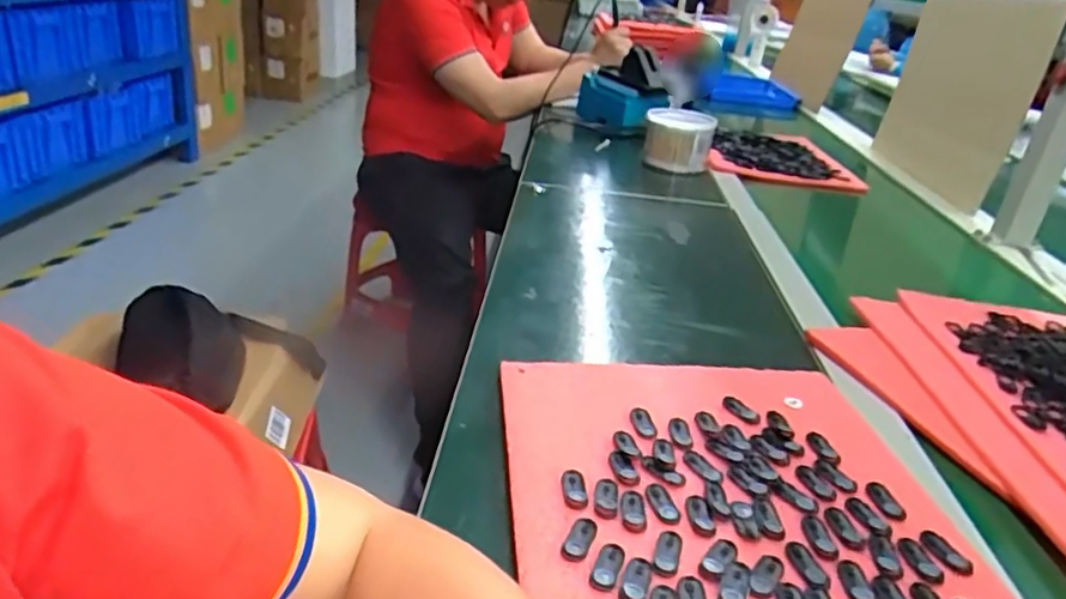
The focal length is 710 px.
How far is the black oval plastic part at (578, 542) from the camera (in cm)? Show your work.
Endpoints: (589, 518), (568, 560)
Physical size ≈ 2.5 cm
Apparent size = sqrt((589 - 568)^2 + (560 - 518)^2) = 47 px
Distance = focal length * physical size / apparent size = 710 * 2.5 / 47 = 37.8 cm
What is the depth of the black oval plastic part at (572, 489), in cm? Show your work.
Endpoints: (570, 469), (578, 509)
Physical size ≈ 2.4 cm
Apparent size = sqrt((578 - 570)^2 + (509 - 469)^2) = 41 px
Distance = focal length * physical size / apparent size = 710 * 2.4 / 41 = 41.6 cm
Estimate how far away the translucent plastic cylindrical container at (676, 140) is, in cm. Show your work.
Endpoints: (644, 139), (712, 139)
Physical size ≈ 11.2 cm
Apparent size = 712 - 644 = 68 px
Distance = focal length * physical size / apparent size = 710 * 11.2 / 68 = 116.9 cm
